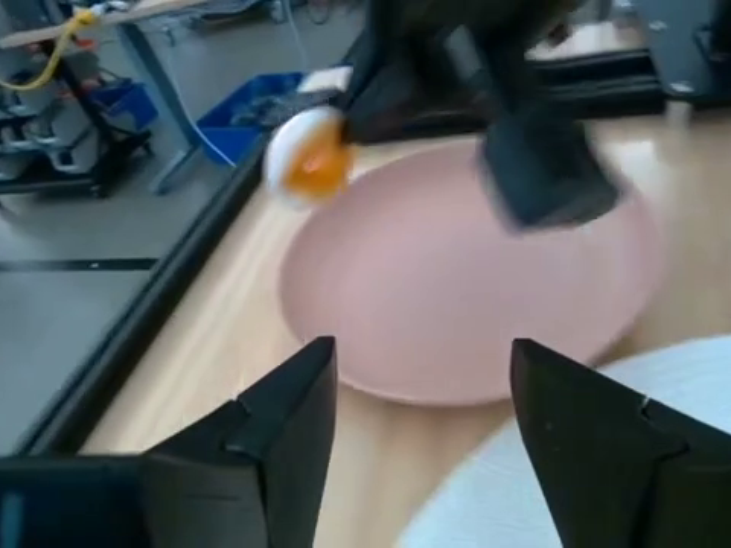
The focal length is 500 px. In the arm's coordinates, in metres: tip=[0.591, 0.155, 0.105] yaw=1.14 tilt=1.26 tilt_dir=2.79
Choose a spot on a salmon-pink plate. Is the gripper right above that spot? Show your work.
Salmon-pink plate: at (416, 280)
Spot straight below the gripper: below the image
Offset right in the image ≈ -0.015 m
Offset up in the image ≈ 0.142 m
Image right, in the arm's axes = (cos(yaw), sin(yaw)) = (cos(1.14), sin(1.14)) = (0.418, 0.909)
Image up, in the arm's axes = (-sin(yaw), cos(yaw)) = (-0.909, 0.418)
Move = offset right * image right + offset up * image up = -0.015 * (0.418, 0.909) + 0.142 * (-0.909, 0.418) = (-0.135, 0.046) m
Target = tip + move = (0.591, 0.155) + (-0.135, 0.046) = (0.456, 0.201) m
Length of the move = sqrt((-0.135)^2 + 0.046^2) = 0.143 m
Lined up (within 0.02 m)? 0.143 >= 0.02, so no
